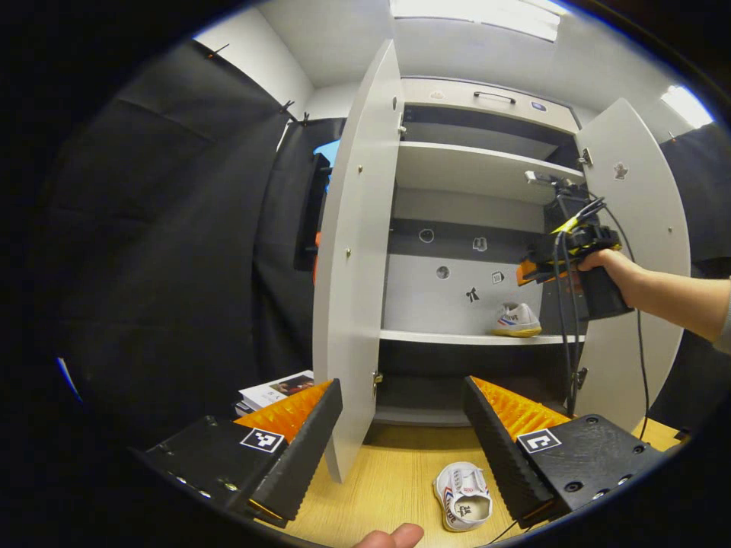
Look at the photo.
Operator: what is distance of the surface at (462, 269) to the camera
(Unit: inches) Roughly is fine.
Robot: Depth: 26 inches.
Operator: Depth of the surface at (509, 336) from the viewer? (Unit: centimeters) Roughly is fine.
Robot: The depth is 41 centimeters.
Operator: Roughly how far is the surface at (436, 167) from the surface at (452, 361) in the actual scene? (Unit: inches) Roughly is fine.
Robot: Straight line: 24 inches.
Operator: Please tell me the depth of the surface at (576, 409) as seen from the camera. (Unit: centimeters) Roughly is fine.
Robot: The surface at (576, 409) sits about 29 centimeters away.
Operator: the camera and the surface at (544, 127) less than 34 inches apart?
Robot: Yes
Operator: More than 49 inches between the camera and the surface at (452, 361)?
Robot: No
